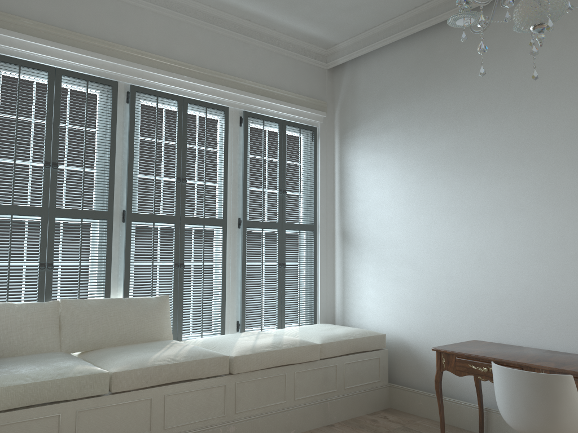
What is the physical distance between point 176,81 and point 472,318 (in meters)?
2.95

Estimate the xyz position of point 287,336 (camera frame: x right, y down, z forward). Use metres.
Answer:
(-0.01, 0.92, 3.82)

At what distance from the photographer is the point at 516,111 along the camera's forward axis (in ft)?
11.8

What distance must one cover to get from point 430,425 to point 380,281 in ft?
4.15

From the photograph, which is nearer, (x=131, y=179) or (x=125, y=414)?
(x=125, y=414)

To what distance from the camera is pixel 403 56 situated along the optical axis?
445 centimetres

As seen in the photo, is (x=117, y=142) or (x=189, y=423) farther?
(x=117, y=142)

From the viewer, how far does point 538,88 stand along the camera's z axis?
350 cm

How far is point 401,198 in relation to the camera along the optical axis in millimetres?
4368

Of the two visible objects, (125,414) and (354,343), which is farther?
(354,343)

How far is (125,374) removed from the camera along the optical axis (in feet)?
9.26

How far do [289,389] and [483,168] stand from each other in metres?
2.18

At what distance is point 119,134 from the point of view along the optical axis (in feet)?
12.2

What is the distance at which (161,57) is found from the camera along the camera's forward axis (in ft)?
12.8

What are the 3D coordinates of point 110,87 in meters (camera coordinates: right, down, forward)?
(-1.32, -0.96, 3.70)

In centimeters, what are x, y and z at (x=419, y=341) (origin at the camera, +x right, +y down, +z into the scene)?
(108, 103, 414)

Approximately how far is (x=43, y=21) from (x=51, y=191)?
116cm

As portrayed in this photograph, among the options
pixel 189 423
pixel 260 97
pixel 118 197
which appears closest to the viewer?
pixel 189 423

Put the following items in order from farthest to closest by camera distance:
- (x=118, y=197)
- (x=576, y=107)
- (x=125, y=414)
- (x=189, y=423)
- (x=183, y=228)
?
1. (x=183, y=228)
2. (x=118, y=197)
3. (x=576, y=107)
4. (x=189, y=423)
5. (x=125, y=414)

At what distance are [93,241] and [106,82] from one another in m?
1.15

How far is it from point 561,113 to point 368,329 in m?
2.38

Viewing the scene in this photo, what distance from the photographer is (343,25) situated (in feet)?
14.7

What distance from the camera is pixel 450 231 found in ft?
13.0
